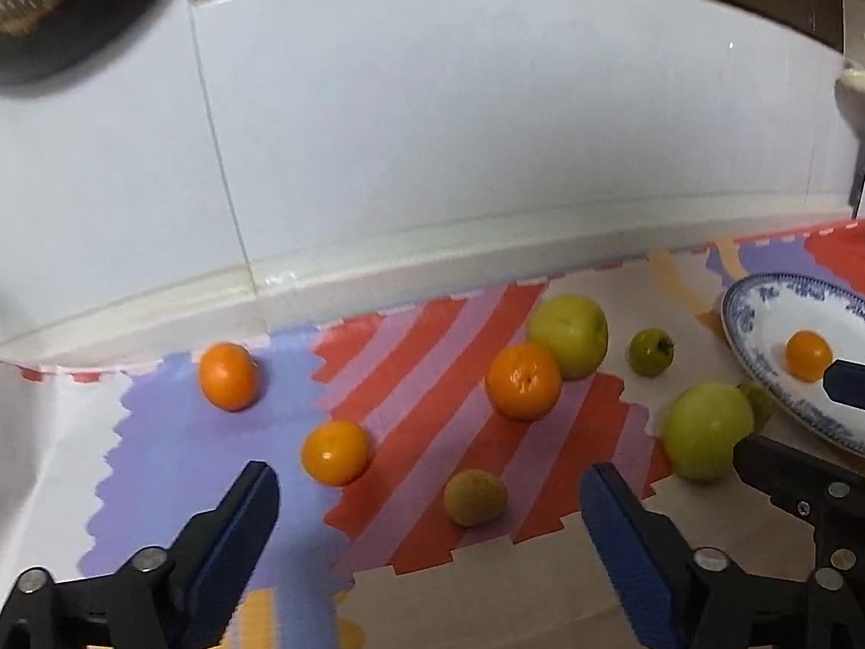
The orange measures 1.4 inches across.
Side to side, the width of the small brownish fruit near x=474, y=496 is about 1.1 inches.
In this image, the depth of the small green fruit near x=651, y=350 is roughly 9.8 inches.
